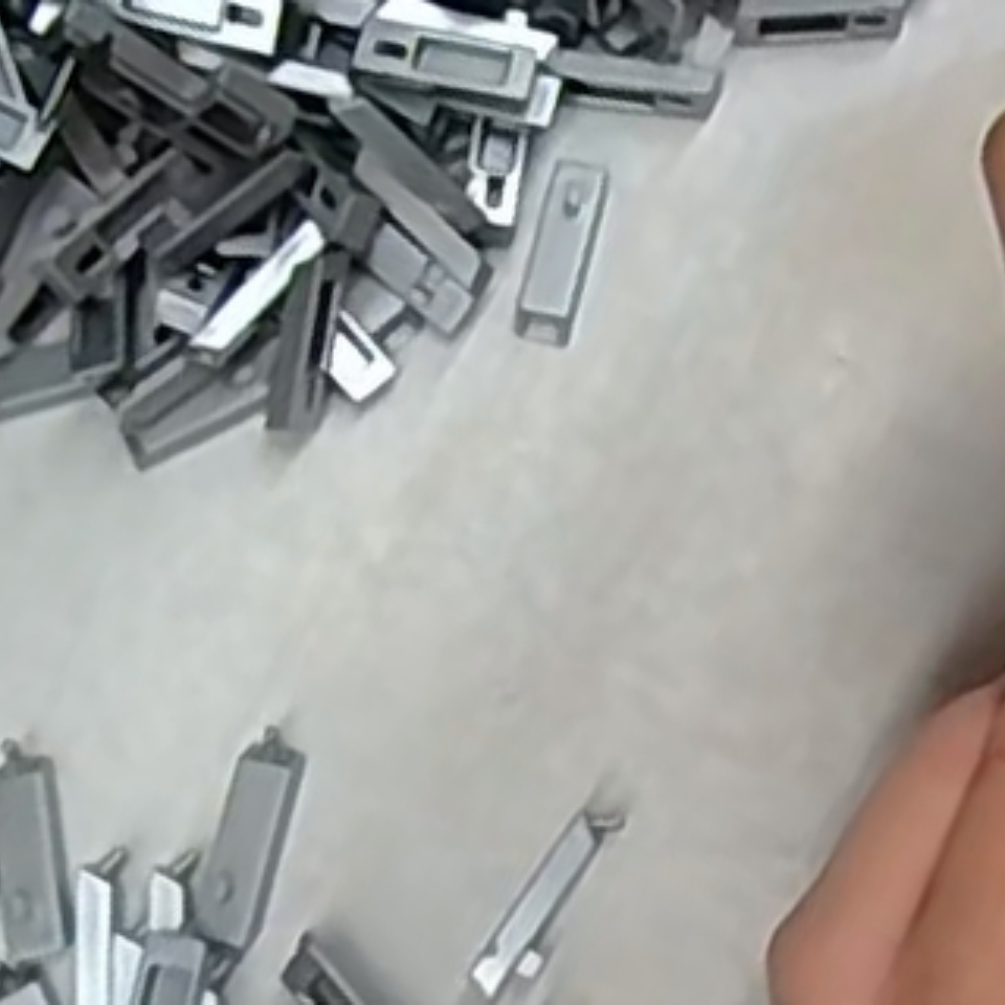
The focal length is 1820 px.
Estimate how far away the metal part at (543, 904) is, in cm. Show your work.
Opposite edges: (609, 813), (481, 1004)
Real size ≈ 2.9 cm
Size in the image = √((609 − 481)² + (1004 − 813)²) = 230 px
Distance = focal length × real size ÷ size in the image = 1820 × 2.9 ÷ 230 = 22.9 cm
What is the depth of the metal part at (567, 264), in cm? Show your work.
Opposite edges: (584, 161), (537, 342)
Real size ≈ 2.6 cm
Size in the image = √((584 − 537)² + (342 − 161)²) = 187 px
Distance = focal length × real size ÷ size in the image = 1820 × 2.6 ÷ 187 = 25.3 cm
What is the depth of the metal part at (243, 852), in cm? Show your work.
Opposite edges: (275, 727), (217, 944)
Real size ≈ 2.8 cm
Size in the image = √((275 − 217)² + (944 − 727)²) = 225 px
Distance = focal length × real size ÷ size in the image = 1820 × 2.8 ÷ 225 = 22.6 cm
